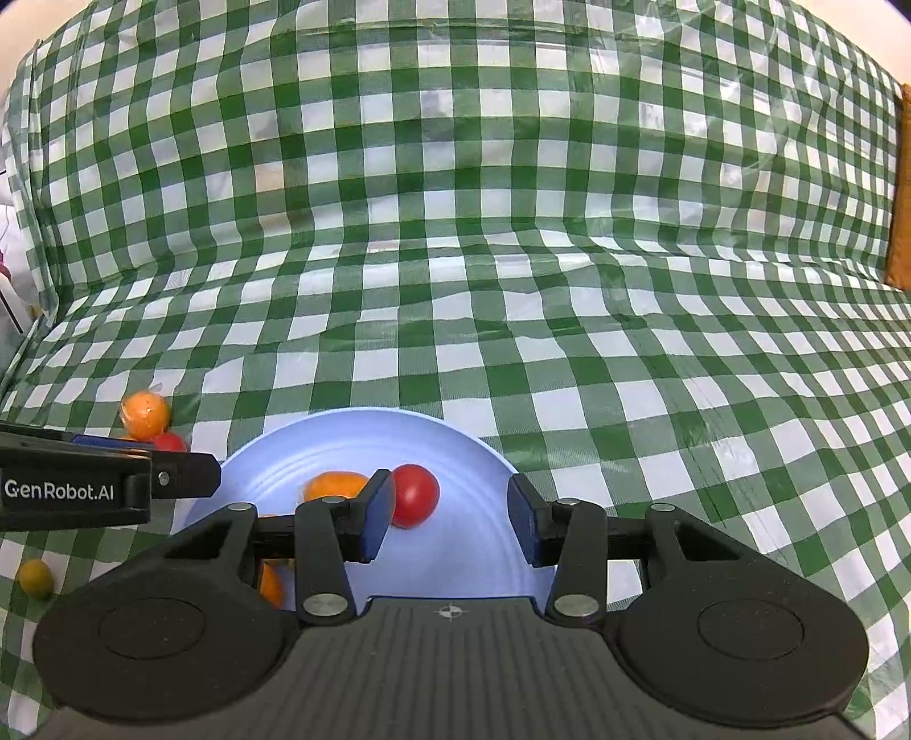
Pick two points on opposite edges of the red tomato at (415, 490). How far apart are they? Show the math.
Physical size ≈ 3.2 cm
Edges: (415, 525), (416, 464)
Apparent size = sqrt((416 - 415)^2 + (525 - 464)^2) = 61 px
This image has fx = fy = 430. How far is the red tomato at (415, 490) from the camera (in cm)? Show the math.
Depth = focal length * physical size / apparent size = 430 * 3.2 / 61 = 22.6 cm
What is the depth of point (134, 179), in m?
0.351
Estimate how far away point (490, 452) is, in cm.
22.6
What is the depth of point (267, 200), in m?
0.404
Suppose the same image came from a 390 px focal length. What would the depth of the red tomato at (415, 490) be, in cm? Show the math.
Depth = focal length * physical size / apparent size = 390 * 3.2 / 61 = 20.5 cm
